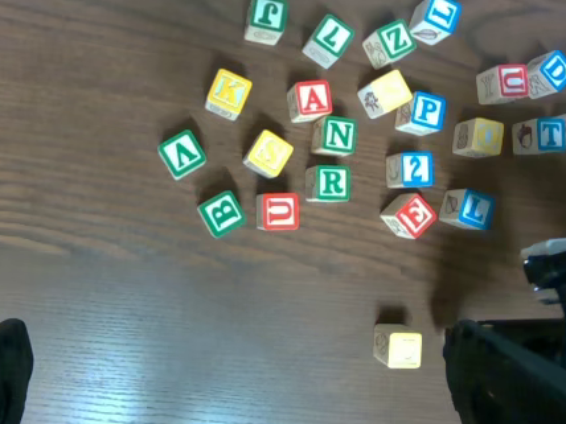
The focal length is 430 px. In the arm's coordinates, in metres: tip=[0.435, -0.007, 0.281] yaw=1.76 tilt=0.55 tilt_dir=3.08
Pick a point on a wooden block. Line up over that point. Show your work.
Wooden block: pixel (382, 95)
Where the gripper would land: (182, 254)
Gap right in the picture ~ 0.171 m
Gap up in the picture ~ 0.142 m
Picture right, in the arm's axes = (cos(yaw), sin(yaw)) = (cos(1.76), sin(1.76)) = (-0.188, 0.982)
Picture up, in the arm's axes = (-sin(yaw), cos(yaw)) = (-0.982, -0.188)
Move = gap right * picture right + gap up * picture up = 0.171 * (-0.188, 0.982) + 0.142 * (-0.982, -0.188) = (-0.172, 0.141) m
New position = tip + move = (0.435, -0.007) + (-0.172, 0.141) = (0.263, 0.134) m
Distance to move = sqrt((-0.172)**2 + 0.141**2) = 0.222 m
Lined up to begin with (within 0.02 m)? 0.222 >= 0.02, so no
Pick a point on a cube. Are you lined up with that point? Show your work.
Cube: pixel (267, 7)
Where the gripper would land: (182, 254)
Gap right in the picture ~ 0.066 m
Gap up in the picture ~ 0.212 m
Picture right, in the arm's axes = (cos(yaw), sin(yaw)) = (cos(1.76), sin(1.76)) = (-0.188, 0.982)
Picture up, in the arm's axes = (-sin(yaw), cos(yaw)) = (-0.982, -0.188)
Move = gap right * picture right + gap up * picture up = 0.066 * (-0.188, 0.982) + 0.212 * (-0.982, -0.188) = (-0.221, 0.025) m
New position = tip + move = (0.435, -0.007) + (-0.221, 0.025) = (0.214, 0.018) m
Distance to move = sqrt((-0.221)**2 + 0.025**2) = 0.222 m
Lined up (within 0.02 m)? 0.222 >= 0.02, so no
